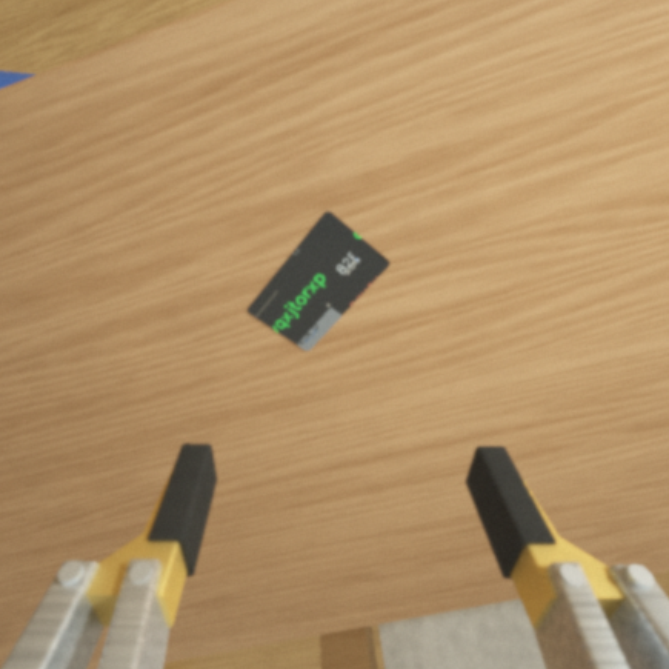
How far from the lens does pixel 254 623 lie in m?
0.480

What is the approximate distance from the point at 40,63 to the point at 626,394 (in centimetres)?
128.9

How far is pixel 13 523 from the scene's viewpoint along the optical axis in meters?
0.358

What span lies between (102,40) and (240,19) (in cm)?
101.3

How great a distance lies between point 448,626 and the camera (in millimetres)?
1504

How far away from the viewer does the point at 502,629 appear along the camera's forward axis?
1.461 metres

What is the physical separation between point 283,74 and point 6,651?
2.334 feet

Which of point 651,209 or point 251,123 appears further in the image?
point 651,209

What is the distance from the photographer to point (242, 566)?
0.418 m

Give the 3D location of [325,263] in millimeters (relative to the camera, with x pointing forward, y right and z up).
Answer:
(255, -7, 45)

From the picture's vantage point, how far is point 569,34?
0.678 feet

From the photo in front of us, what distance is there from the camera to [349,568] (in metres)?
0.432

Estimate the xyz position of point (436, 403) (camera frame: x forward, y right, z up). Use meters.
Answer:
(0.323, 0.079, -0.055)

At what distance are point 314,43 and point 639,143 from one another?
0.618ft

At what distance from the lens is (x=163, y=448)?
1.065ft
